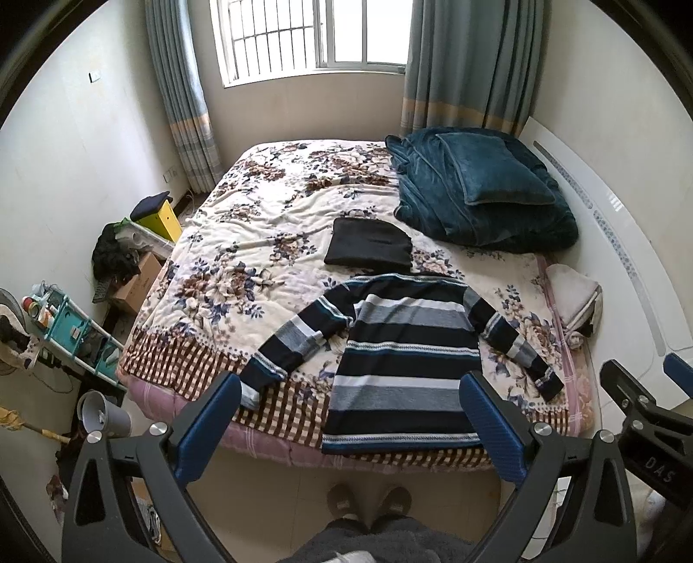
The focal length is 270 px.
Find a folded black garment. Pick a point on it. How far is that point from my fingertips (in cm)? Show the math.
Where the fingertips would meet: at (353, 360), depth ≈ 13.1 cm
Folded black garment: at (368, 247), depth ≈ 92.6 cm
Forward = object depth - fingertip depth = 92.6 - 13.1 = 79.5 cm
Right of the fingertips ≈ 5.4 cm
Down from the fingertips ≈ -19.0 cm
Distance = sqrt(forward^2 + right^2 + down^2) = sqrt(79.5^2 + 5.4^2 + (-19.0)^2) = 81.9 cm
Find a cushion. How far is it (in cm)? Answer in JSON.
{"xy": [484, 195], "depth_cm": 84.6}
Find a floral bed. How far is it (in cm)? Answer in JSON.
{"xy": [259, 225], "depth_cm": 104.0}
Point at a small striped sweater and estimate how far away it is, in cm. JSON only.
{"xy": [402, 364], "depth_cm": 71.0}
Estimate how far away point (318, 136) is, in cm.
168.1
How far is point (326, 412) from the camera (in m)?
0.635
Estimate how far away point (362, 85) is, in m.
1.355
